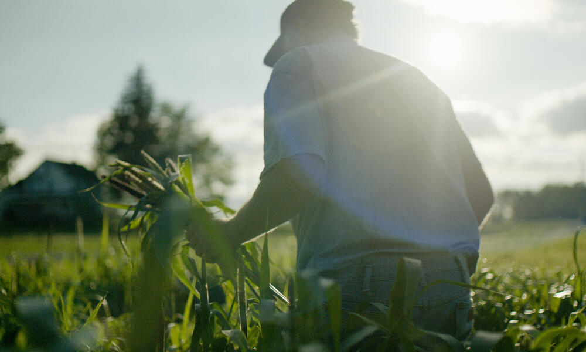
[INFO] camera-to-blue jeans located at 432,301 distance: 1.29 m
